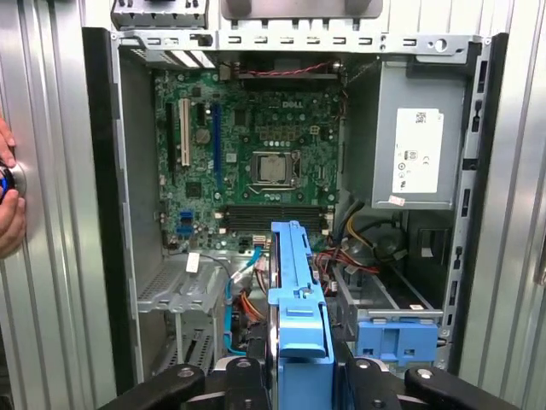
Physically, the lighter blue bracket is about 0.08 m in length.
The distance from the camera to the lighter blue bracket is 0.34 m.
